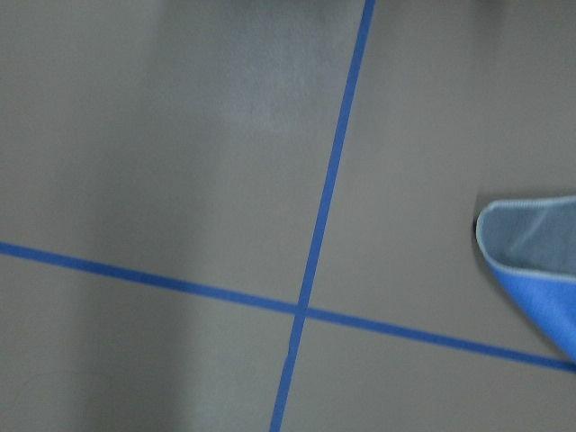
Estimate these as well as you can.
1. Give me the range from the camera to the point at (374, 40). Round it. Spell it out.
Forty-two centimetres
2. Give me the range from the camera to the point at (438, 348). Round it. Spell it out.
Forty-one centimetres
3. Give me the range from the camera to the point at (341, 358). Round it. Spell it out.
Forty centimetres
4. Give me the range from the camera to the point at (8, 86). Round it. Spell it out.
Thirty-seven centimetres
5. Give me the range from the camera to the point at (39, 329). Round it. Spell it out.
Thirty-six centimetres
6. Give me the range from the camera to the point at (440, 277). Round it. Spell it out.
Forty-one centimetres
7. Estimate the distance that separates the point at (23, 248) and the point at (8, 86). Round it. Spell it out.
Fifteen centimetres
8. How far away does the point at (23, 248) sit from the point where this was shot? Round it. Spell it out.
Thirty-seven centimetres
